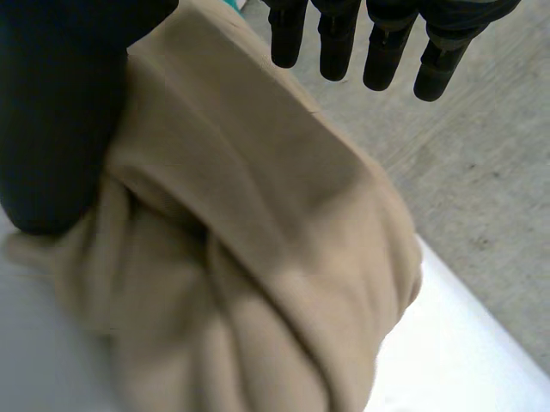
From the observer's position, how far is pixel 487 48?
59.6 centimetres

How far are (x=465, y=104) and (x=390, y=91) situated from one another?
0.140m

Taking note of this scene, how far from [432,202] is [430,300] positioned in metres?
0.335

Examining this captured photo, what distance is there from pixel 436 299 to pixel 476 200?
316 mm

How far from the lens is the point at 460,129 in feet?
2.016

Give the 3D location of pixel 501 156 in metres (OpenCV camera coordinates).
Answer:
(0.397, -0.081, 0.580)

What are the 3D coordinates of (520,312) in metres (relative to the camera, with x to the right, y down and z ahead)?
(0.415, 0.184, 0.560)

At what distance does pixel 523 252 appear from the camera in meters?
0.561

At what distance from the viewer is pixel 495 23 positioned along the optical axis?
23.26 inches

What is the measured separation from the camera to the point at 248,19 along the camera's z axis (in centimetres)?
86.7

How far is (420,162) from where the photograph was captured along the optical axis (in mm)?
649

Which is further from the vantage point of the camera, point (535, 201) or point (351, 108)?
point (351, 108)

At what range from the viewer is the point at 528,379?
1.343 ft

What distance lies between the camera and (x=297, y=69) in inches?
31.18

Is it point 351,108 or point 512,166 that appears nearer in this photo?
point 512,166

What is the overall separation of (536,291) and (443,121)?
329 millimetres

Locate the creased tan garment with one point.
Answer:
(259, 223)
